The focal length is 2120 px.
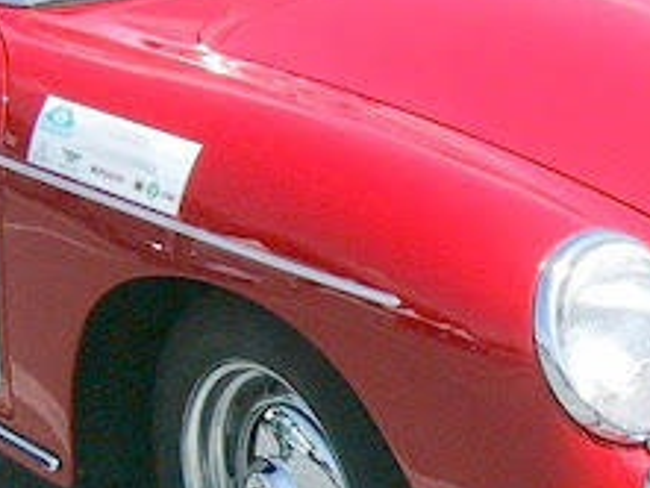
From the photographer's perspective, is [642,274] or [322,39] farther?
[322,39]

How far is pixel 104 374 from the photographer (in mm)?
3600

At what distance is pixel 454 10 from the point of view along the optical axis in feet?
12.4

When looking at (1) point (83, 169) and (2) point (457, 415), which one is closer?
(2) point (457, 415)

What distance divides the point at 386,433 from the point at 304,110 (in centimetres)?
59

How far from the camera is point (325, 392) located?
310 centimetres

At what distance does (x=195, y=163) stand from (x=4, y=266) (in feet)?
1.74

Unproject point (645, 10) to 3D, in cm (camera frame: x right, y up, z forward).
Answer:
(58, 42, 384)

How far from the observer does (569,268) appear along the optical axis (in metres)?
2.86

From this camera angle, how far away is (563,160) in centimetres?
327

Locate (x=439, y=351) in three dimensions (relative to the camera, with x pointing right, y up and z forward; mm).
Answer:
(156, -146, 2888)

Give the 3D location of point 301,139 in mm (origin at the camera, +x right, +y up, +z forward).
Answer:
(-35, 158, 3227)

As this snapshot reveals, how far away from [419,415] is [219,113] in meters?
0.69

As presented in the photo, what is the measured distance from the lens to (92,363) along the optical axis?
3580mm

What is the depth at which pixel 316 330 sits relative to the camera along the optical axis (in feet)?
10.0

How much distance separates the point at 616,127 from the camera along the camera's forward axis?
3380 millimetres

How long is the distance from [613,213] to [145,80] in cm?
85

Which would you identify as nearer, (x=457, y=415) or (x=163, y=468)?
(x=457, y=415)

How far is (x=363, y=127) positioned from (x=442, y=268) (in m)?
0.39

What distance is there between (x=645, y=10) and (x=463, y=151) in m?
0.80

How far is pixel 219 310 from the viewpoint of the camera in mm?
3310
